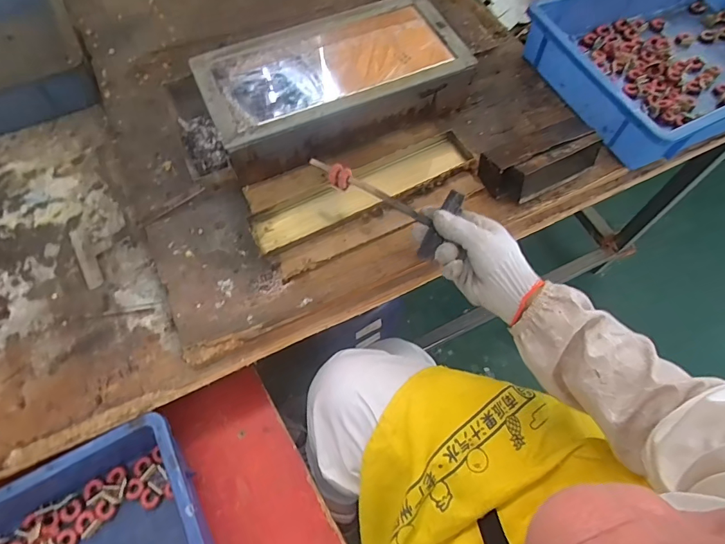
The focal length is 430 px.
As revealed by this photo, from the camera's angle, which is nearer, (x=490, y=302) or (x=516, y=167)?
(x=490, y=302)

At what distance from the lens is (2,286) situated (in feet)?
1.79

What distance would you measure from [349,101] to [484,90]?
0.778 ft

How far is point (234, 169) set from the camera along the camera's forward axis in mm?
513

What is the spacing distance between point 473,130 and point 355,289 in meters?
0.29

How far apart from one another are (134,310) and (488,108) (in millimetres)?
539

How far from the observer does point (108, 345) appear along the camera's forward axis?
507 millimetres

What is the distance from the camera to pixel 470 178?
559 millimetres

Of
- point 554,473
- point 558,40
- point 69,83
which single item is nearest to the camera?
point 554,473

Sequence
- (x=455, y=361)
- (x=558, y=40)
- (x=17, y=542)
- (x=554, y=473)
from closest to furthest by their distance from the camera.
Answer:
(x=554, y=473) → (x=17, y=542) → (x=558, y=40) → (x=455, y=361)

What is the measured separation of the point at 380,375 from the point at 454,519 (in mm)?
162

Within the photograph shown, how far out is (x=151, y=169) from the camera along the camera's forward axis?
1.937ft

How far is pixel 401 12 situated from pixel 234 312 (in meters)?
0.46

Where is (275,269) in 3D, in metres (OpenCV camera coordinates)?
(-0.103, -0.003, 0.519)

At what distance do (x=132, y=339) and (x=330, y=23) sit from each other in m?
0.48

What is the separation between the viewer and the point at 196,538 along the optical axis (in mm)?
424

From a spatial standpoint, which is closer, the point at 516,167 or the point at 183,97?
the point at 516,167

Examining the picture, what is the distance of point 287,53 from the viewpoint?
1.849ft

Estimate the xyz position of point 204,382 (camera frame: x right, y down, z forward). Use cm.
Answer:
(-17.5, 12.2, 48.5)

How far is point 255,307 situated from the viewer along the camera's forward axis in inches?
19.57

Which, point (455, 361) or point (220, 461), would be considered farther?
point (455, 361)

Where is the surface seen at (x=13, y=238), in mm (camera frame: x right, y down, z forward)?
(-450, -43, 576)

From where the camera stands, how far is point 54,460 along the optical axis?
457 millimetres
